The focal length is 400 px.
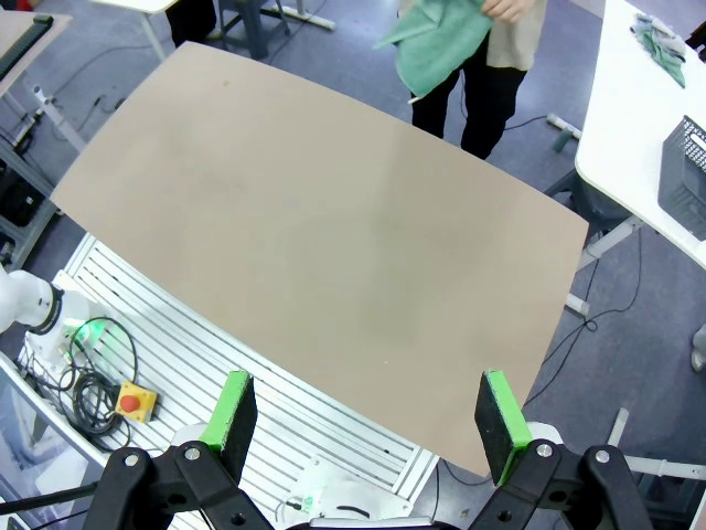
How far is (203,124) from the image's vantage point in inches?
34.18

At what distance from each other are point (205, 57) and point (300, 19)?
1.63 m

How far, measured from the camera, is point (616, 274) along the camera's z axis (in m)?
1.73

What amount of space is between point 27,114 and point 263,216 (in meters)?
2.69

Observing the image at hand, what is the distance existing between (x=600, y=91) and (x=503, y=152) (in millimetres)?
976

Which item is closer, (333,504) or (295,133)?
(333,504)

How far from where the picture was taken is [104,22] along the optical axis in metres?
2.30

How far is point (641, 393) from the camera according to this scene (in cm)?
155.1

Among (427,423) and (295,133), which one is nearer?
(427,423)

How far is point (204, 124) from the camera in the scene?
0.87m

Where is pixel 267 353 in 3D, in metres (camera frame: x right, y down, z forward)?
(-0.160, 0.149, 0.711)

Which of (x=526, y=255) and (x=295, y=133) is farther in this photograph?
(x=295, y=133)

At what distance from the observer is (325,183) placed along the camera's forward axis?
2.688 feet

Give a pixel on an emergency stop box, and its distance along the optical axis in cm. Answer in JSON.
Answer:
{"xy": [132, 403], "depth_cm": 71.7}

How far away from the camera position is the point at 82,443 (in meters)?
0.71

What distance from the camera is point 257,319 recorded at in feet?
2.40

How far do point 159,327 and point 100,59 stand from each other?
251.9 cm

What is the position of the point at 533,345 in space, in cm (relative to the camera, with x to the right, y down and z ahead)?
(35.1, 14.2, 72.3)
